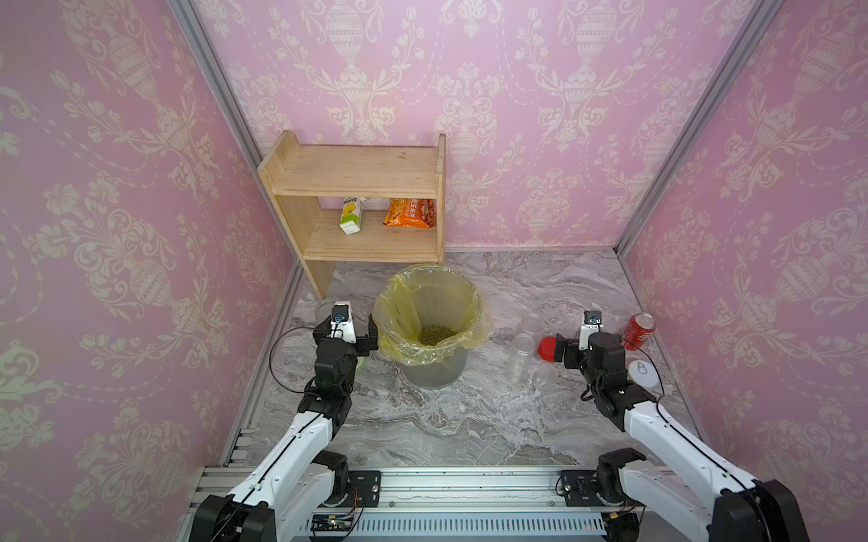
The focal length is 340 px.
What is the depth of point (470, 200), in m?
1.094
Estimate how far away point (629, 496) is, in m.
0.626
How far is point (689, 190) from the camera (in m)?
0.923
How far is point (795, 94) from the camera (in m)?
0.657
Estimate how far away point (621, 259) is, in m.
1.269
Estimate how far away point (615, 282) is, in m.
1.135
